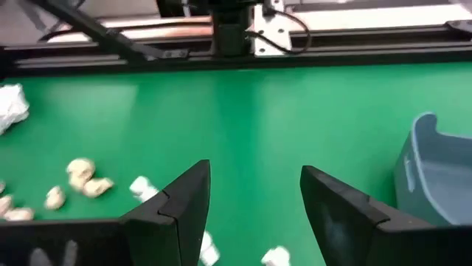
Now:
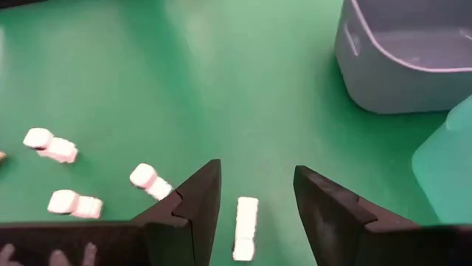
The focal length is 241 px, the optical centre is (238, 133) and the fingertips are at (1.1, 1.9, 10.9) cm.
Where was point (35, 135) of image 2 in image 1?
[137, 183]
